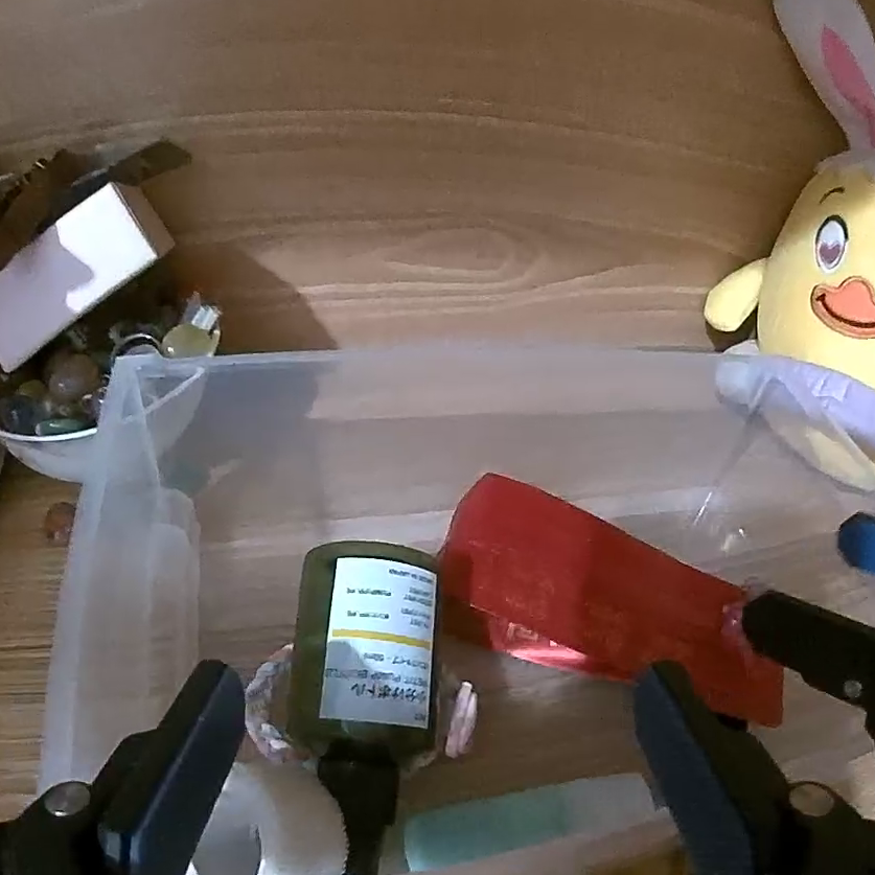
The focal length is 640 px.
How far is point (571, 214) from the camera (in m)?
0.298
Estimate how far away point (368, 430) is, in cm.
21.9
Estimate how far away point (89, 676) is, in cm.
11.5
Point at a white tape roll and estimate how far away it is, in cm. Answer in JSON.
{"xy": [275, 834], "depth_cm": 12.4}
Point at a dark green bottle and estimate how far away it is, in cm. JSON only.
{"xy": [363, 660], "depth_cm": 15.2}
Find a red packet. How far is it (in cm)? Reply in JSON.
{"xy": [548, 584], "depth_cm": 20.0}
